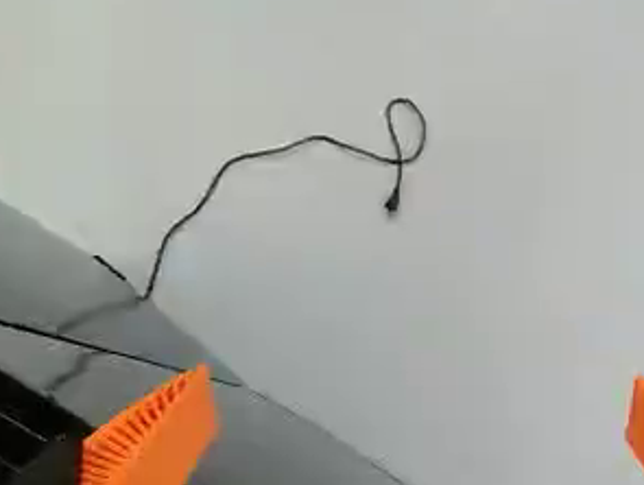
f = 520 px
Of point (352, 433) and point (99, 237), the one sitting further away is point (99, 237).
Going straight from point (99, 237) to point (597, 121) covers 1114mm.
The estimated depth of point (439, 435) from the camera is 943mm.
